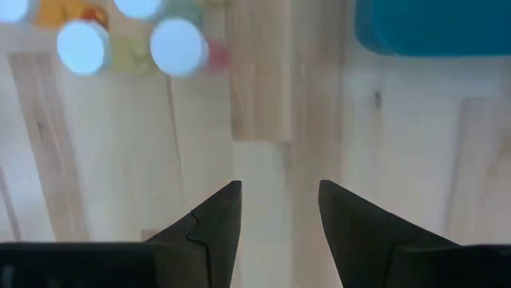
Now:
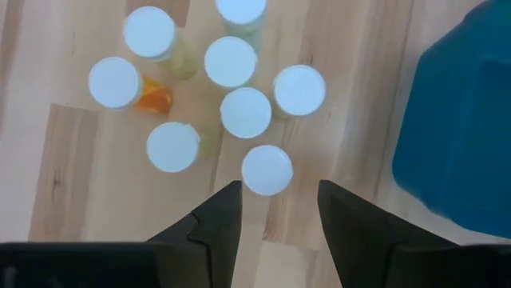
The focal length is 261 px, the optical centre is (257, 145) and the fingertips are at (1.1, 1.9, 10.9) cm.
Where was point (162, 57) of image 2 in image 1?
out of view
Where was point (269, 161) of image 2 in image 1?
[179, 35]
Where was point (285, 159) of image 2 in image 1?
[196, 31]
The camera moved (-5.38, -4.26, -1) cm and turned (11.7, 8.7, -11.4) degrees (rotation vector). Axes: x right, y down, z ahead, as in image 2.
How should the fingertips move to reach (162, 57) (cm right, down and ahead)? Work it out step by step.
Same point in image 1: out of view, so can't triangulate
Depth ≈ 13.7 cm
Right of the camera = (x - centre x) · depth / focal length = (162 - 257) · 13.7 / 261 = -5.0 cm
Down from the camera = (y - centre y) · depth / focal length = (57 - 145) · 13.7 / 261 = -4.6 cm
Offset = (right, down, depth) - fingertips = (-5.0, -4.6, 13.7) - (1.1, 1.9, 10.9) = (-6.1, -6.5, 2.8) cm
Between the fingers? no
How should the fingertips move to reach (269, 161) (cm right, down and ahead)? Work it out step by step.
Same point in image 1: (179, 35)
Lens distortion: small
With the camera's turn undone = (179, 35) rotated by (-11.7, -8.7, 11.4) degrees = (159, 73)
Disparity in x = 159 - 269 = -110 px
Pixels from centre = 159 - 257 = -98 px
Depth = (focal length · move right - pixels from centre · move ahead) / disparity = (261 · (-5.38) - (-98) · (-1)) / (-110) = (-1404.18 - 98) / (-110) = -1502.18 / (-110) = 13.7 cm
Right of the camera = (x - centre x) · depth / focal length = (269 - 257) · 13.7 / 261 = 0.6 cm
Down from the camera = (y - centre y) · depth / focal length = (161 - 145) · 13.7 / 261 = 0.8 cm
Offset = (right, down, depth) - fingertips = (0.6, 0.8, 13.7) - (1.1, 1.9, 10.9) = (-0.5, -1.1, 2.8) cm
Between the fingers? no
